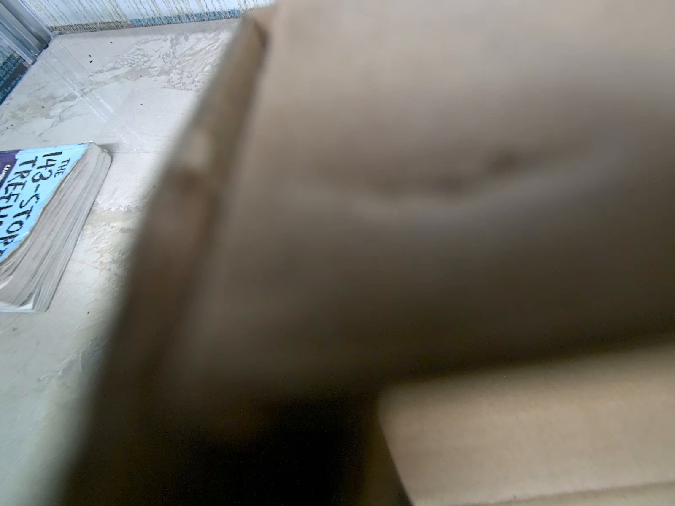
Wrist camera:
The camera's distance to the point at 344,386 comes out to 15.8 cm.
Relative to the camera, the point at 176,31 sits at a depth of 33.2 cm.
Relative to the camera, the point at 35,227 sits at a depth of 20.2 cm.
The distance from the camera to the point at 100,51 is 34.0 cm.
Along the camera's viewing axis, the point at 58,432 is 17.4 cm out.
